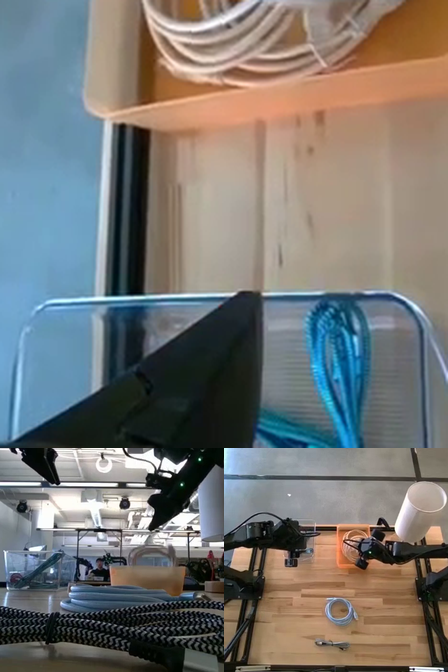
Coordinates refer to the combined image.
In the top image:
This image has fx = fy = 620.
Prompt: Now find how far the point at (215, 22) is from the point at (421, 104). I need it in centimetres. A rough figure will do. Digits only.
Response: 14

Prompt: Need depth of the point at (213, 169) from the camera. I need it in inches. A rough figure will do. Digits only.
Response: 18

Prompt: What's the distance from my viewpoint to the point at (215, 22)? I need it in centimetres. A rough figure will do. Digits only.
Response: 40

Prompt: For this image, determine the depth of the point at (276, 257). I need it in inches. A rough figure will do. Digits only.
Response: 16

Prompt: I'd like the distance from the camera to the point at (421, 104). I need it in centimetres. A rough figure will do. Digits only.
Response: 38

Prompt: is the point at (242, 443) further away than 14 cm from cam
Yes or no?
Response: No.

